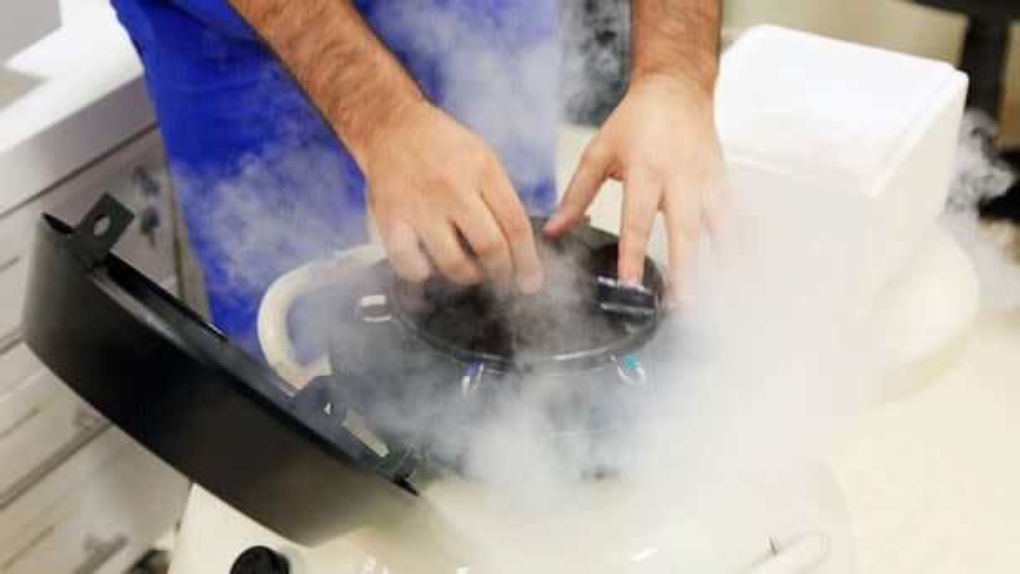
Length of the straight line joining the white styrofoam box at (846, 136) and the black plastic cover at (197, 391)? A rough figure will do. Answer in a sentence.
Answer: The 3D distance between the white styrofoam box at (846, 136) and the black plastic cover at (197, 391) comes to 86 cm.
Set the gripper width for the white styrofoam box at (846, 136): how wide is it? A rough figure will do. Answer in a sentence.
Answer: The width across the white styrofoam box at (846, 136) works out to 22 cm.
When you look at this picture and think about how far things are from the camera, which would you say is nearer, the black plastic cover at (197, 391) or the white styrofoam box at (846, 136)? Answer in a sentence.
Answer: In the depth comparison of the black plastic cover at (197, 391) and the white styrofoam box at (846, 136), the closer one is the black plastic cover.
